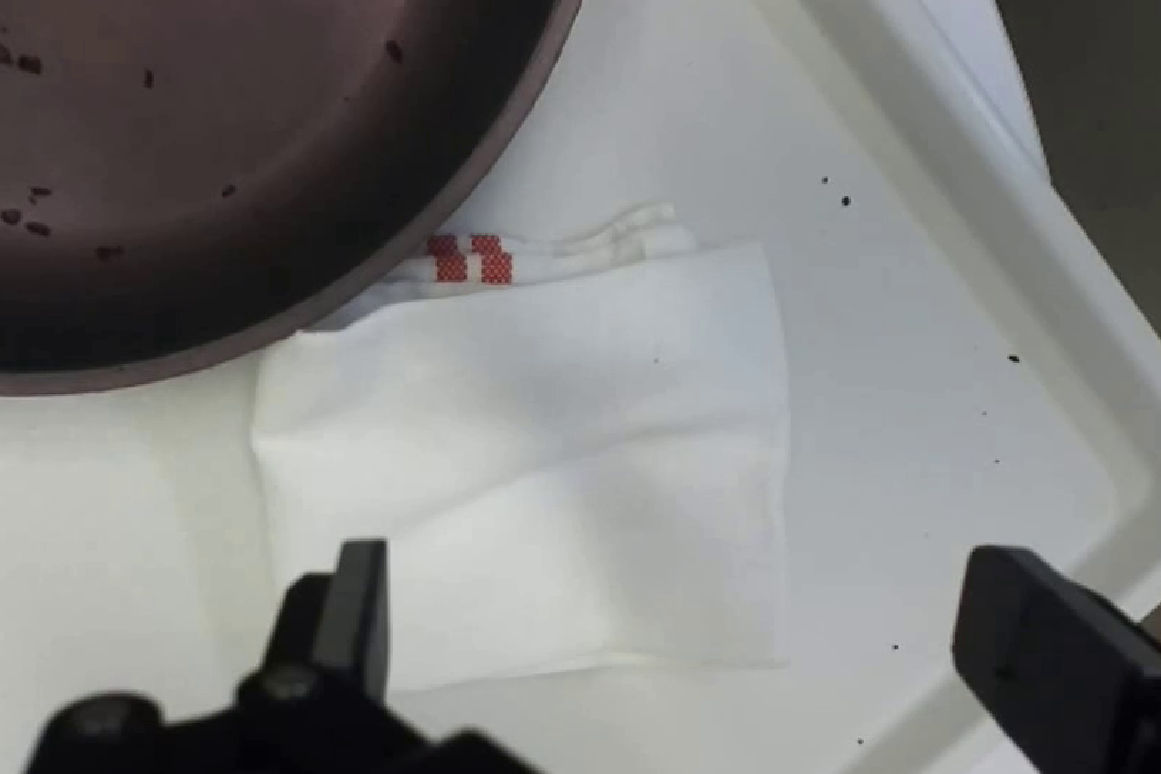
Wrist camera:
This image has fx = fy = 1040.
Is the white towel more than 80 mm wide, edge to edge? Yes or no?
yes
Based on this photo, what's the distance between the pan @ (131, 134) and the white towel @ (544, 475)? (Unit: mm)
171
